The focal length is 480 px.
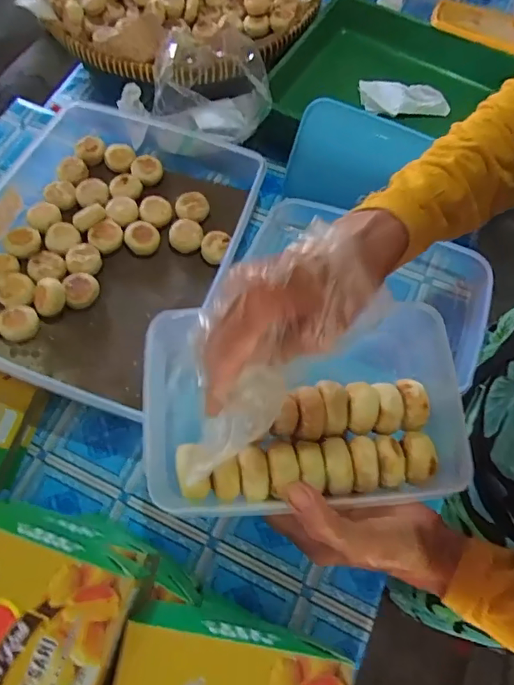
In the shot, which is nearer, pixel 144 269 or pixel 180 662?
pixel 180 662

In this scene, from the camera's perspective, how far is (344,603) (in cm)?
45.5

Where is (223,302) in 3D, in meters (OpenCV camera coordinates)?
(-0.019, -0.022, 0.264)

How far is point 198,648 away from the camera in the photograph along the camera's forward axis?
26.2cm

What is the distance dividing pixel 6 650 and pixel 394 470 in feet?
0.887

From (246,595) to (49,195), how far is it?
0.507m

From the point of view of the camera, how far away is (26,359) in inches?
20.09

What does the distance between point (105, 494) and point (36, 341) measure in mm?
182

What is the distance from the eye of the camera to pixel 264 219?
0.596 meters

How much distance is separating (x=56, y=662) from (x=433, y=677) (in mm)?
950

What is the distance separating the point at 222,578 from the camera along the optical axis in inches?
18.02

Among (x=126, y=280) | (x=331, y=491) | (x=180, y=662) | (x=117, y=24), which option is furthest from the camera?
(x=117, y=24)

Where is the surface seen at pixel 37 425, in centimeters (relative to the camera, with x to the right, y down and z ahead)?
(-23.6, 8.9, 51.0)

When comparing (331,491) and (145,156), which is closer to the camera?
(331,491)

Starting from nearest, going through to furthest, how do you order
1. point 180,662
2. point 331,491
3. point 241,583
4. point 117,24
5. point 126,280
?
point 180,662 → point 331,491 → point 241,583 → point 126,280 → point 117,24

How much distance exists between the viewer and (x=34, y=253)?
0.555 metres

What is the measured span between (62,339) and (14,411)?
8.9 cm

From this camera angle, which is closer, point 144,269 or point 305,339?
point 305,339

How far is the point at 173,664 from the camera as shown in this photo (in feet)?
0.849

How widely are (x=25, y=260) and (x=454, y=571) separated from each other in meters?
0.532

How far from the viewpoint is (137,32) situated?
1.989ft

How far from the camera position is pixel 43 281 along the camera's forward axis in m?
0.514

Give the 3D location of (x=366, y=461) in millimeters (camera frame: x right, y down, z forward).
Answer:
(81, 88, 358)
